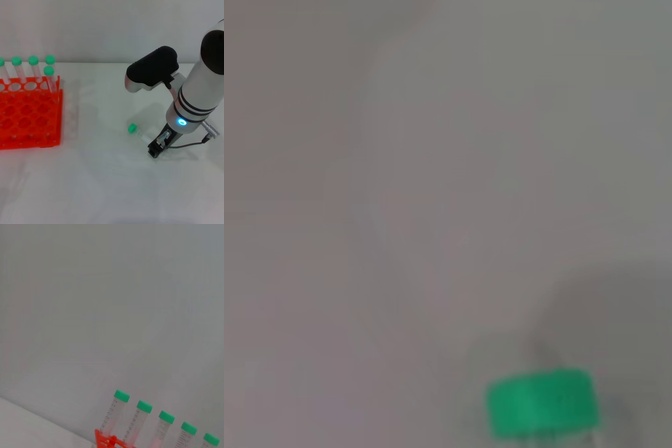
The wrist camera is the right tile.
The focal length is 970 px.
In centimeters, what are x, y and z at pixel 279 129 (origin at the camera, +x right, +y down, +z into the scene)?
(-4.4, -2.5, 25.2)

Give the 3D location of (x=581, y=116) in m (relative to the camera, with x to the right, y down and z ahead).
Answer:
(0.035, -0.028, 0.262)

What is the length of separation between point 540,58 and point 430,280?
0.227ft

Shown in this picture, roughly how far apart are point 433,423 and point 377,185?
0.062m

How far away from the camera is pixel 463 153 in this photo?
255 millimetres

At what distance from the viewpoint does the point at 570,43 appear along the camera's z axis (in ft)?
0.883

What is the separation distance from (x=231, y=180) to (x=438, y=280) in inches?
2.31

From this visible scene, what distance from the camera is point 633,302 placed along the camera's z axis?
0.247 m

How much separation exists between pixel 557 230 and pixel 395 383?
2.25 inches

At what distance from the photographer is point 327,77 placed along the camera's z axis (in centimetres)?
25.8

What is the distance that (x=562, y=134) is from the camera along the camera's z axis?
0.260 metres

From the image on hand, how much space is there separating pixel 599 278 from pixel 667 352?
0.024 metres

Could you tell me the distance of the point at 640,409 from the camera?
0.238m

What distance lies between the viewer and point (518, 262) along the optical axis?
0.810 feet

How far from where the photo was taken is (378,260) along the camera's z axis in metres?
0.243

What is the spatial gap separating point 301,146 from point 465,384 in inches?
2.92

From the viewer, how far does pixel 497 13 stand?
0.886 ft

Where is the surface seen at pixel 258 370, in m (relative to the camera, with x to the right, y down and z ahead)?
(-0.046, 0.035, 0.231)
